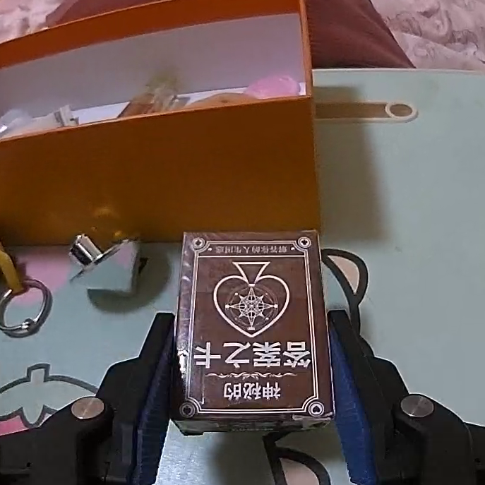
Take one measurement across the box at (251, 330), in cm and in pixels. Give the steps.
True size ≈ 3.8 cm
Opposite edges: (176, 332), (326, 330)
Size in the image = sqrt((326 - 176)^2 + (332 - 330)^2) = 150 px
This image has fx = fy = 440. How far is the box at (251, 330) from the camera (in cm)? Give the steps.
Depth = focal length * true size / size in the image = 440 * 3.8 / 150 = 11.1 cm
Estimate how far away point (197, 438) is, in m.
0.13
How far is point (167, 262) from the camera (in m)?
0.18
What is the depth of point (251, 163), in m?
0.15
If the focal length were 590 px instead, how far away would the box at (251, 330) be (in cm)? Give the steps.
Depth = focal length * true size / size in the image = 590 * 3.8 / 150 = 14.9 cm
